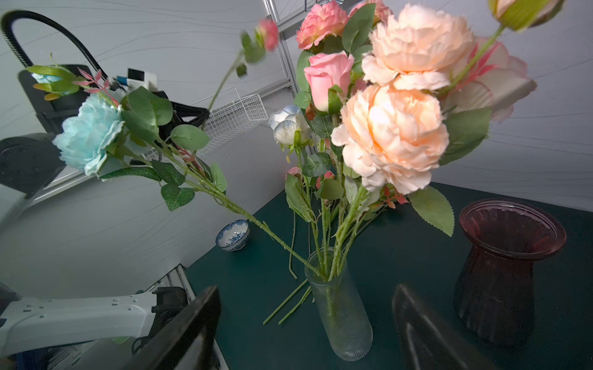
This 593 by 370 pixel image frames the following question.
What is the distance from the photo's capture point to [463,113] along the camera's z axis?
5.98 inches

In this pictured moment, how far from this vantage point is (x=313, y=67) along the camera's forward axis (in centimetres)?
20.8

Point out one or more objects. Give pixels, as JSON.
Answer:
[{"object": "clear glass vase", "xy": [339, 307]}]

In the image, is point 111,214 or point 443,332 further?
point 111,214

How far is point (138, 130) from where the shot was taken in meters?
0.200

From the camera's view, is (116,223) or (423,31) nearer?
(423,31)

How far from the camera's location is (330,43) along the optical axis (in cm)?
25.9

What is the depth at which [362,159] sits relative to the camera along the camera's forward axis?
0.460 ft

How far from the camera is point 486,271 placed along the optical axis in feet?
0.968

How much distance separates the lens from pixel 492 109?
0.148 m

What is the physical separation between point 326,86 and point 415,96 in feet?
0.332

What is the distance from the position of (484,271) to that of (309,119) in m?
0.320

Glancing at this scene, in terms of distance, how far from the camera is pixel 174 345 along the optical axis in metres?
0.072

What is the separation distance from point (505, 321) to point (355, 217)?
1.011 feet

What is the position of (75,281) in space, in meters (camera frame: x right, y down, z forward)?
(-0.655, 0.269, 0.599)

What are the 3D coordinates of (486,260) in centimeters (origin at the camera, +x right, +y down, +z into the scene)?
(25.4, 10.3, 28.7)

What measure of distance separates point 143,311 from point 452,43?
0.564 metres

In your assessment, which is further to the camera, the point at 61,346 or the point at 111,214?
the point at 111,214
